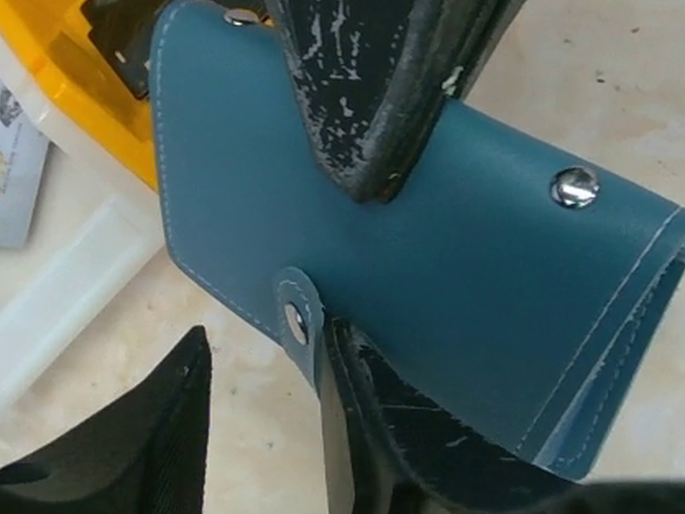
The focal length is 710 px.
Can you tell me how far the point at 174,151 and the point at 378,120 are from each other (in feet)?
0.200

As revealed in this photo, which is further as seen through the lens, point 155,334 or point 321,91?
point 155,334

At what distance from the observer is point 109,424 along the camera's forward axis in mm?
90

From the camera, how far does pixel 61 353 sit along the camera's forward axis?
0.309 metres

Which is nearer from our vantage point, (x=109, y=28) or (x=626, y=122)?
(x=626, y=122)

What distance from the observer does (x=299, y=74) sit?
0.383ft

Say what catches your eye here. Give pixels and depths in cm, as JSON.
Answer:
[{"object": "card holder", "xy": [487, 281], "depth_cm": 12.0}]

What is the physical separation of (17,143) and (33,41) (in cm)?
10.4

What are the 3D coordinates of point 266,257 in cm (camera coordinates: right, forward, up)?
(-1.6, 15.0, 0.0)

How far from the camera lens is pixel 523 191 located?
11.0 centimetres

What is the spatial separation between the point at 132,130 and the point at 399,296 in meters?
0.164

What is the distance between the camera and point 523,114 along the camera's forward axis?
10.45 inches

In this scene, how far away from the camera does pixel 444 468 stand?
0.081 m

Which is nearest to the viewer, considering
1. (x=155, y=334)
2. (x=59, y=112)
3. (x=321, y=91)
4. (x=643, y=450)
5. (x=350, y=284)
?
(x=321, y=91)

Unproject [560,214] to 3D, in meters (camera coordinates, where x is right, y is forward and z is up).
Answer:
(0.032, 0.108, 0.006)

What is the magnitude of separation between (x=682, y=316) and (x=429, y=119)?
0.155 meters

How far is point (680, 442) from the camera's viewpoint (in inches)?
8.69

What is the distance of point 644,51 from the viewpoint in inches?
10.08
